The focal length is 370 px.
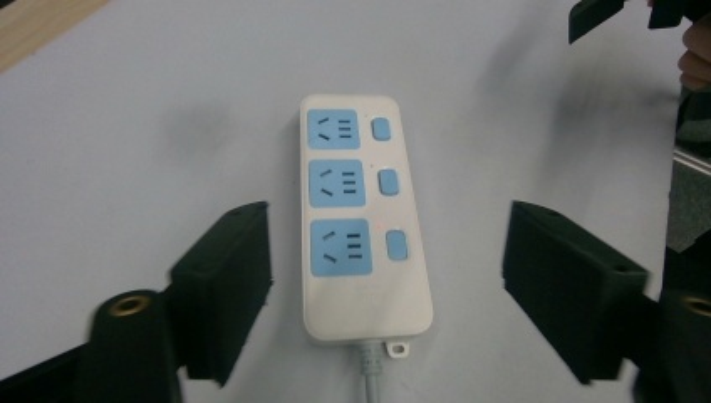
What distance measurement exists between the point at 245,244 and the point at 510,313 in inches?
7.96

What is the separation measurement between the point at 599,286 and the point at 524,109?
277 mm

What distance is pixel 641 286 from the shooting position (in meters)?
0.067

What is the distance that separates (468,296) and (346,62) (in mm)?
216

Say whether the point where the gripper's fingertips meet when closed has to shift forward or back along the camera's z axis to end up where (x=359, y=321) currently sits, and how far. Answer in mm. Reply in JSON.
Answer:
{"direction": "forward", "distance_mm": 79}

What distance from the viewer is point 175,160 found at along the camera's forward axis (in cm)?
26.1

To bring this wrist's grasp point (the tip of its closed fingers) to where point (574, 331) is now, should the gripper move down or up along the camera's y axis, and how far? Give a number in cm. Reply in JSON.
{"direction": "down", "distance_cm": 2.0}

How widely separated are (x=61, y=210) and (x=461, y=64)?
12.98 inches

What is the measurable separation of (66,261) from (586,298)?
27.2cm

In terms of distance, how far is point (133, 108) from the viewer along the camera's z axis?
27.8 cm

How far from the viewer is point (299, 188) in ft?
0.847

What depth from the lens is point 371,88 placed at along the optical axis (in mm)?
307

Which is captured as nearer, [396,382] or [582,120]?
[396,382]

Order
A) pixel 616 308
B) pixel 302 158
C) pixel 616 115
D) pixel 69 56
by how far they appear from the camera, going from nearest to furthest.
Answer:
pixel 616 308 < pixel 302 158 < pixel 69 56 < pixel 616 115

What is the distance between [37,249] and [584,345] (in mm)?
288

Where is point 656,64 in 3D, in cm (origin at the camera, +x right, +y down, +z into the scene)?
(29.4, -13.4, 35.3)

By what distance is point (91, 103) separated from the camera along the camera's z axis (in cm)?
27.7

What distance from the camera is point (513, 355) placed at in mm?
219

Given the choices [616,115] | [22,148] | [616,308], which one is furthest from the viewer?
[616,115]

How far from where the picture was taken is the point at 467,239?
0.251 meters

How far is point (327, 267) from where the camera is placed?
203mm

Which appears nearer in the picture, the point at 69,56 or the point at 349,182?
the point at 349,182

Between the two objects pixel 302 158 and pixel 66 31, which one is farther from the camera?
pixel 66 31

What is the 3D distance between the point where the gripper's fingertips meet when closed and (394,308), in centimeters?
9.8

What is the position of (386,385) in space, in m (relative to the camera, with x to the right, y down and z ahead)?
(0.017, 0.104, 0.206)

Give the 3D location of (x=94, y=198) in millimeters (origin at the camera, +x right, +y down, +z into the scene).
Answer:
(-175, -2, 243)

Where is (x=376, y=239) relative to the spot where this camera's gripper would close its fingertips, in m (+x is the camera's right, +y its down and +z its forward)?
(0.003, 0.014, 0.100)
